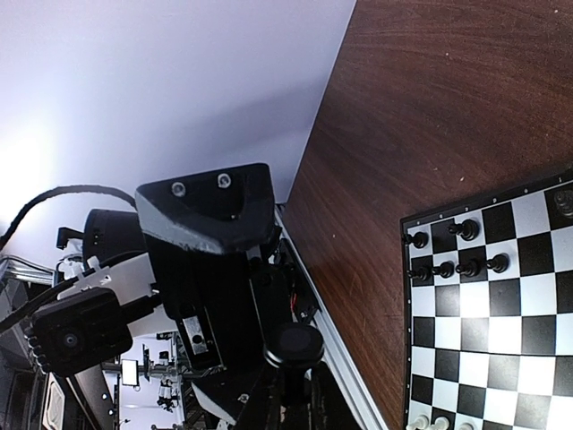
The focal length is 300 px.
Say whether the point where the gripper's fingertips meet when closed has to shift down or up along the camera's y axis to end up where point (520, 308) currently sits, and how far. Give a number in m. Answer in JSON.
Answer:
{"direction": "down", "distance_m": 0.022}

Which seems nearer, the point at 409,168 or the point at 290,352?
the point at 290,352

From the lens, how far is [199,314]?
15.0 centimetres

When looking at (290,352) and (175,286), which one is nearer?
(290,352)

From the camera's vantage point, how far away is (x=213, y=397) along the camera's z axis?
0.126 m

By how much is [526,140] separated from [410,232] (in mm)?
158

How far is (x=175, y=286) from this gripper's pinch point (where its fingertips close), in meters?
0.080

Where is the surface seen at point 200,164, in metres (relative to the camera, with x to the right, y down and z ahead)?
(-0.188, -0.099, 0.605)

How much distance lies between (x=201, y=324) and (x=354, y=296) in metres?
0.303

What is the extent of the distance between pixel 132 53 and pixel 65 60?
0.135 meters

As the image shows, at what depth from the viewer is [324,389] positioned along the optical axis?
0.238 feet

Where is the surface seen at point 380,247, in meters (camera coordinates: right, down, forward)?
(0.117, 0.046, 0.381)

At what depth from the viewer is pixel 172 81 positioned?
0.499 m

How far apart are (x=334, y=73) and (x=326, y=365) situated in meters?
0.551

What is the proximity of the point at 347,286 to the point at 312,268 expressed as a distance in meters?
0.116

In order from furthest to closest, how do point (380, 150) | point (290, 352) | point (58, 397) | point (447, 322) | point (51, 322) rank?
point (58, 397)
point (380, 150)
point (447, 322)
point (51, 322)
point (290, 352)

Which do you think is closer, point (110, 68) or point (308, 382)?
point (308, 382)

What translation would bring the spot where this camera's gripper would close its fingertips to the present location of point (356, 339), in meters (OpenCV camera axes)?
(0.092, 0.125, 0.307)

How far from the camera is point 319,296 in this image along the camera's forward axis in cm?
50.9

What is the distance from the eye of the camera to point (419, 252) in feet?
0.982

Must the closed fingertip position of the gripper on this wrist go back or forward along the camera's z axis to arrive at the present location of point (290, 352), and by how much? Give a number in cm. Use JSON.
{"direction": "back", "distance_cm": 1.7}

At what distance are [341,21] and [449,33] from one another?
0.277 meters

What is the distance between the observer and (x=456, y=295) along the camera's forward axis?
249 millimetres

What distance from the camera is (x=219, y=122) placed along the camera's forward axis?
0.566 meters

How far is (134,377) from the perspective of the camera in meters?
2.852

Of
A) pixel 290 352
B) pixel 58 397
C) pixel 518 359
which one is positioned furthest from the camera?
pixel 58 397

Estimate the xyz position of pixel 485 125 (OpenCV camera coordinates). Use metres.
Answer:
(0.191, -0.085, 0.249)
